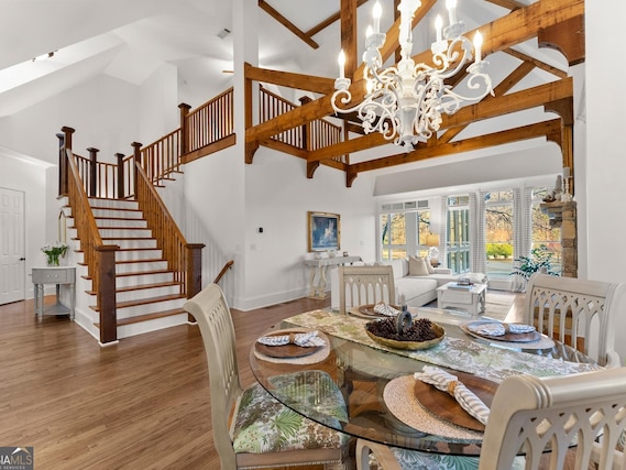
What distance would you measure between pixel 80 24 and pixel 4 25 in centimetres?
72

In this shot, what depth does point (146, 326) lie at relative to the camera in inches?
152

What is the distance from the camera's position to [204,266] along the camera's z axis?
19.3 feet

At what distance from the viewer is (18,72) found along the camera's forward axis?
5.10 meters

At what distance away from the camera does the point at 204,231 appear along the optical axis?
5.94 meters

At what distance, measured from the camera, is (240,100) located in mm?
5207

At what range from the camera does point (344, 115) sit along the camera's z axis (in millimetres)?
6608

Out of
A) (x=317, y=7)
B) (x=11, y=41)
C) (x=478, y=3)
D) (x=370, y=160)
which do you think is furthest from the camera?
(x=370, y=160)

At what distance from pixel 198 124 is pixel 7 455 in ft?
18.3

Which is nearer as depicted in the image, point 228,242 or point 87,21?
point 87,21

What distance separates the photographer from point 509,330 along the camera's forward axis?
5.08ft

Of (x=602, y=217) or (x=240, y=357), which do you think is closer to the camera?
(x=602, y=217)

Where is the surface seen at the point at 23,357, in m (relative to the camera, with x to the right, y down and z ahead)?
(-2.82, 1.19, 3.02)

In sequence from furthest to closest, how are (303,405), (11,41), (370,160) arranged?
(370,160)
(11,41)
(303,405)

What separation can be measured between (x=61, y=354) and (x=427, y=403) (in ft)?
12.0

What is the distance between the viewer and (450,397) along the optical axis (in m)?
0.95

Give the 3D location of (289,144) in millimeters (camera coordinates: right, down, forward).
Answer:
(-446, -1742, 5938)

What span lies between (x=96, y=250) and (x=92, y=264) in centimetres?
52

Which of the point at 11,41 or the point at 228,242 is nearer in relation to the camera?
the point at 11,41

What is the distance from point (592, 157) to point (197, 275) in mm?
4246

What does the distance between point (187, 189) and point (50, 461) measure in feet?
17.0

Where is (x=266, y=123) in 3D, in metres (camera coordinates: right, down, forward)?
(-0.72, -1.72, 4.77)

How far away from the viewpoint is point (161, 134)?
7405mm
